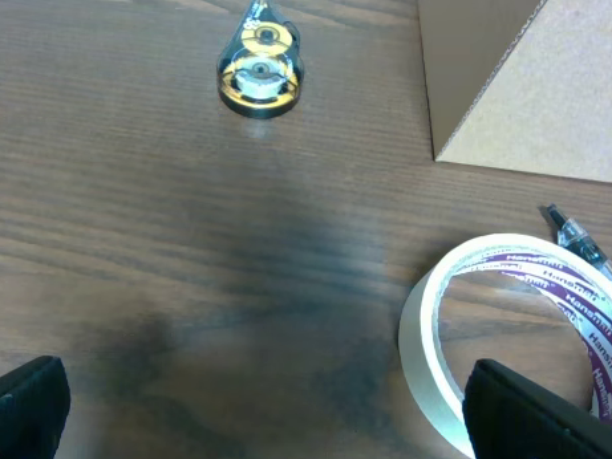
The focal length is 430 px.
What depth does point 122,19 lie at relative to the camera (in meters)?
0.25

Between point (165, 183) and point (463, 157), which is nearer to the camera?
point (165, 183)

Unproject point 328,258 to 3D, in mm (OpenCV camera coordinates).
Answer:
(10, 13, 198)

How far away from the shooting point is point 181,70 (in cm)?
23.6

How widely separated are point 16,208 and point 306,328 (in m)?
0.14

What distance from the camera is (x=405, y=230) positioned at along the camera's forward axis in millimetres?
211

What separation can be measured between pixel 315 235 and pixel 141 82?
129mm

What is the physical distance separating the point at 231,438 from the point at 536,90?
18.5cm

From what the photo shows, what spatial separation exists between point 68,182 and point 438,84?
0.20 metres

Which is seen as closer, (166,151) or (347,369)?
(347,369)

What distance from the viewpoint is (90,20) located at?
0.802 feet

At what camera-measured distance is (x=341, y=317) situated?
186mm

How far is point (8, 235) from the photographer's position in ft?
0.58

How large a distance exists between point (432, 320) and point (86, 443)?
0.439 feet

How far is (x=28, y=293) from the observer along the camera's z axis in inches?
6.63

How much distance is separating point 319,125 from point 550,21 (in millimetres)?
110

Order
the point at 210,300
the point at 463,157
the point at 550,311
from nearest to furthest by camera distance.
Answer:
1. the point at 210,300
2. the point at 550,311
3. the point at 463,157

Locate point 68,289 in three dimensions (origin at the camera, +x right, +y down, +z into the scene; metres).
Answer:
(-0.100, 0.025, 0.172)

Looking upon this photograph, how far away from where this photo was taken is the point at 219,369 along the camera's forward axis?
0.551 feet

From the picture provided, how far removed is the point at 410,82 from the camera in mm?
257

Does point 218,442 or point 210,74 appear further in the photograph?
point 210,74

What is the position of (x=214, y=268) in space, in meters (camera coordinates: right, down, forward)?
(-0.040, 0.017, 0.187)

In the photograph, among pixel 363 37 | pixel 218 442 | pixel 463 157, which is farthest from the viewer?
pixel 363 37
